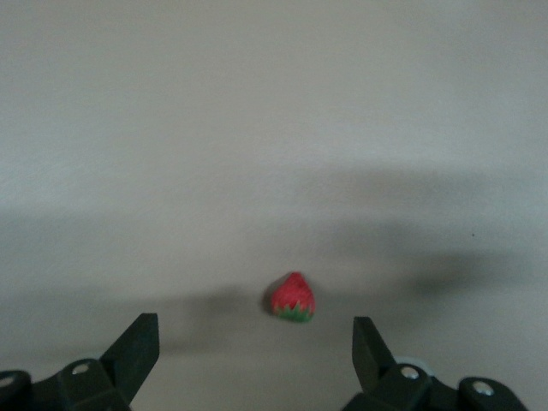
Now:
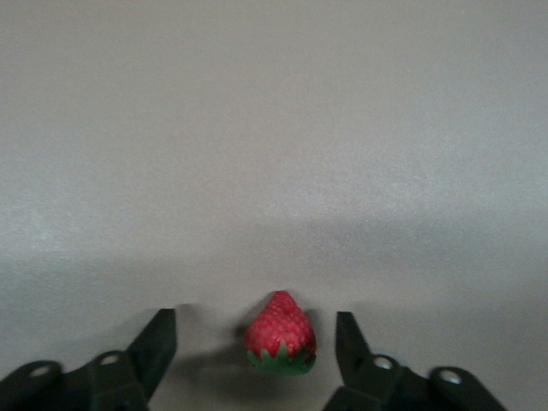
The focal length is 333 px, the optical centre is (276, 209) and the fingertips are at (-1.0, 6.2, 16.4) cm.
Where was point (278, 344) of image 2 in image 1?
[295, 303]
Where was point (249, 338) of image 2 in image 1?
[275, 299]
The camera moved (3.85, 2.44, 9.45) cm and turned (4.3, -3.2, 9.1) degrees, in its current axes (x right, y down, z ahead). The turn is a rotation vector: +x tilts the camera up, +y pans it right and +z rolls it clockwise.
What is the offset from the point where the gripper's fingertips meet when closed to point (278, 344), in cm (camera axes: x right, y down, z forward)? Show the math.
In image 1: (295, 303)
Lens distortion: small
With the camera's turn undone = (295, 303) rotated by (-4.3, 3.2, -9.1) degrees = (331, 325)
Shift in x = 331 - 278 = 53 px
Pixels from centre = 331 - 276 = 55 px
Depth = (focal length * move right - pixels from centre * move ahead) / shift = (333 * 3.85 - 55 * 9.45) / 53 = (1282.05 - 519.75) / 53 = 762.3 / 53 = 14.4 cm
Right of the camera = (x - centre x) * depth / focal length = (278 - 276) * 14.4 / 333 = 0.1 cm
Down from the camera = (y - centre y) * depth / focal length = (344 - 209) * 14.4 / 333 = 5.8 cm
Offset = (right, down, depth) - fingertips = (0.1, 5.8, 14.4) - (-1.0, 6.2, 16.4) = (1.1, -0.4, -2.0) cm
Between the fingers? yes
